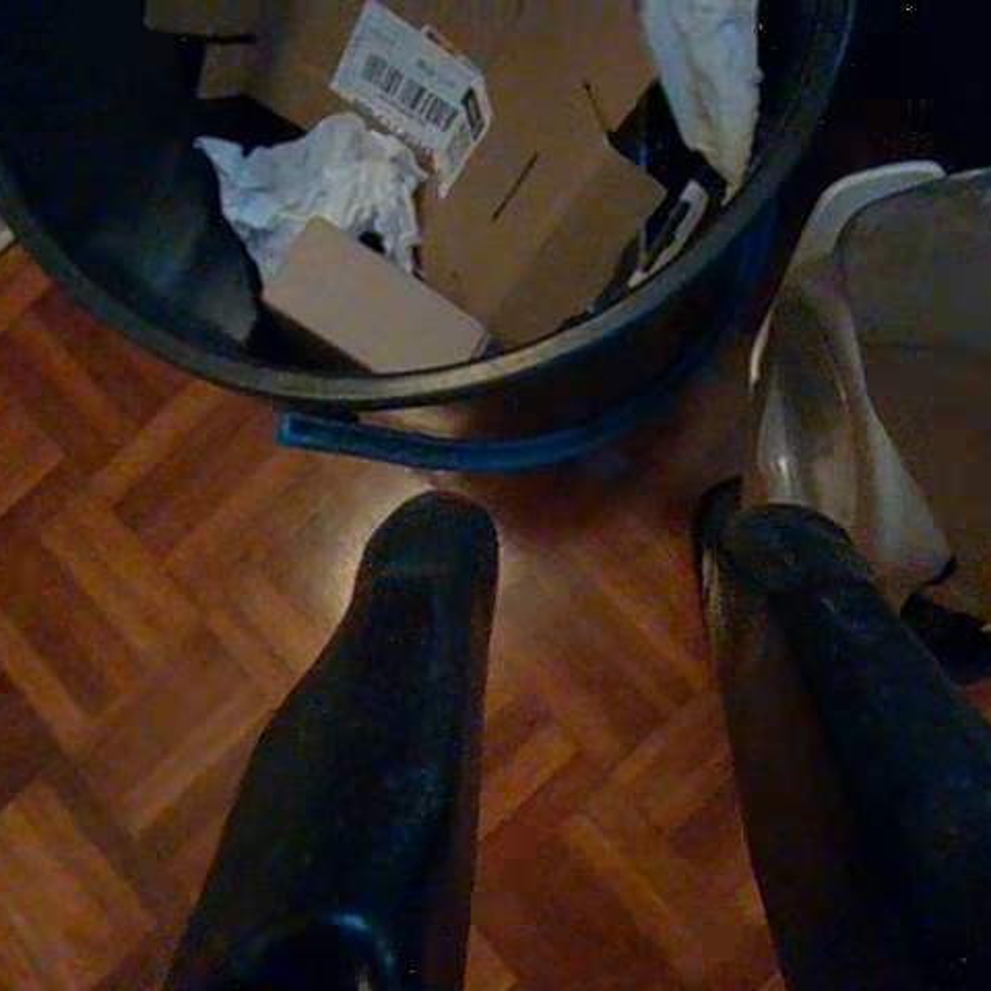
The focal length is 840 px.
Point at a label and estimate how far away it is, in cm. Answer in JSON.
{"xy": [409, 79], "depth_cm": 36.6}
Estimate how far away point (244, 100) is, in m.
0.373
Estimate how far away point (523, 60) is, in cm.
33.0
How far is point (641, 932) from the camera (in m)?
0.470
